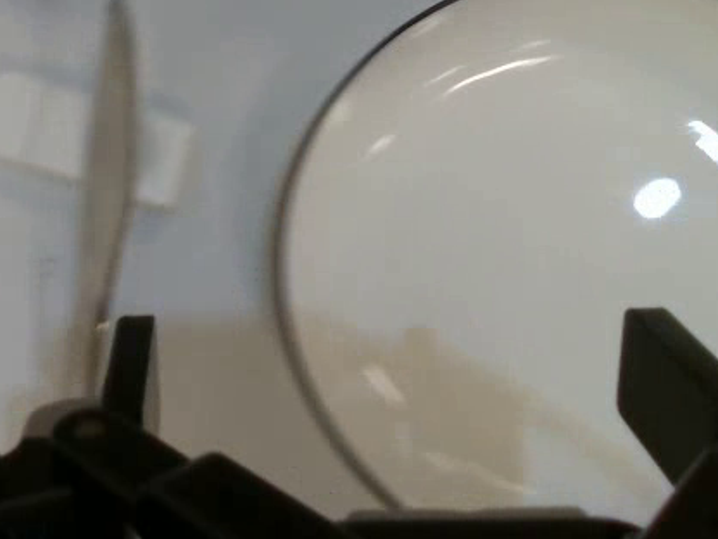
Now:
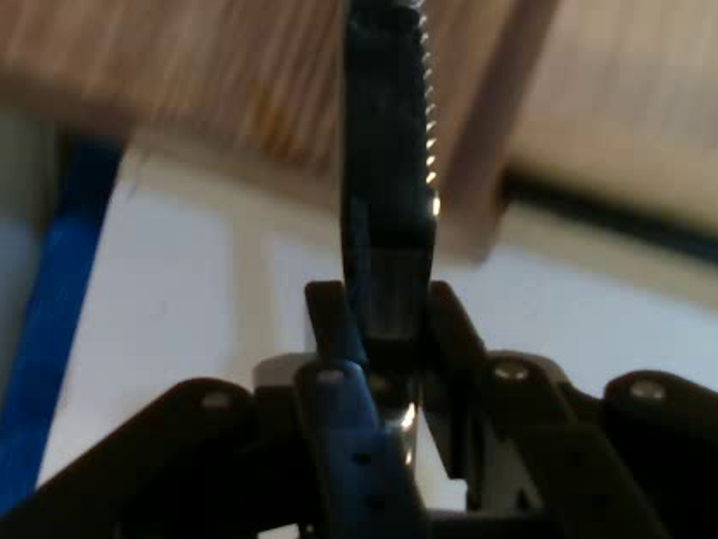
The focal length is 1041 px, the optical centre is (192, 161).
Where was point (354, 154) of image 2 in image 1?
moved
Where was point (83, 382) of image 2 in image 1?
out of view
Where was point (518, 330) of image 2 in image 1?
out of view
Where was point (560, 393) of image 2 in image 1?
on the gripper
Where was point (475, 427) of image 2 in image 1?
on the gripper
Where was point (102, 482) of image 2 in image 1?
on the gripper
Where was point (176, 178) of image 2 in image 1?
out of view
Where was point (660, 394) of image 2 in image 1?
on the gripper
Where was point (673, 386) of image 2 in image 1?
on the gripper
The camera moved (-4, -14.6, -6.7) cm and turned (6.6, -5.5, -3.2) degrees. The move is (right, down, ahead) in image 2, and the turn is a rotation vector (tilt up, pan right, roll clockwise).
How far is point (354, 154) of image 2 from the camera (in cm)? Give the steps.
In image 1: it moved, so can't triangulate
Depth by eye ≈ 15.8 cm
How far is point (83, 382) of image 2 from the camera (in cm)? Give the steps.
In image 1: out of view, so can't triangulate
Depth by eye ≈ 48.9 cm
